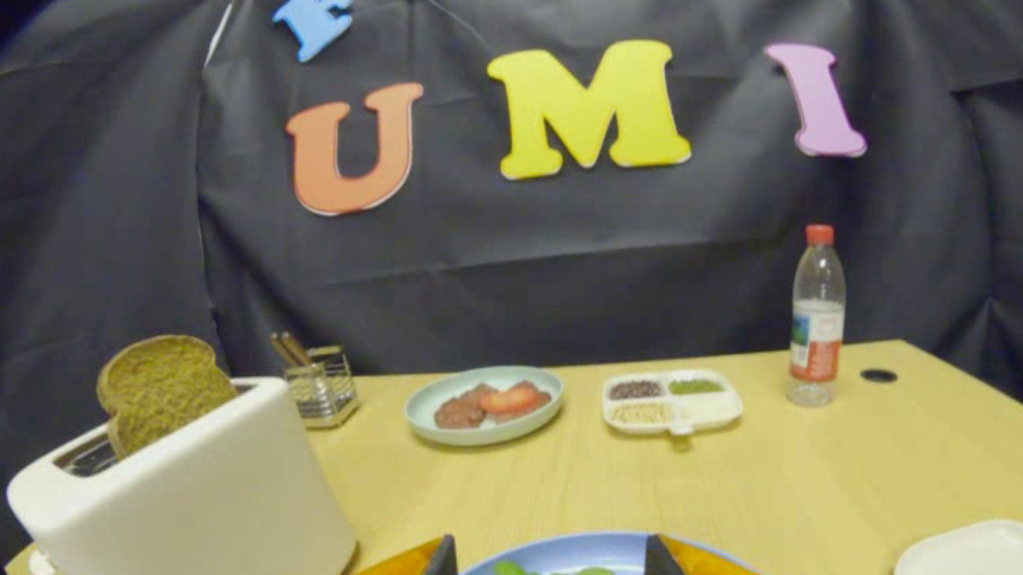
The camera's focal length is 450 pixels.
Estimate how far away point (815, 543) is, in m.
0.259
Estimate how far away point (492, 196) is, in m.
0.785
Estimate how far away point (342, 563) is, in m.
0.260
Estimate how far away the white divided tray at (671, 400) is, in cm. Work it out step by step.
True size ≈ 17.1 cm
Opposite edges: (601, 407), (740, 399)
Size in pixels = √((740 − 601)² + (407 − 399)²) = 139 px
Distance = focal length × true size ÷ size in pixels = 450 × 17.1 ÷ 139 = 55.4 cm
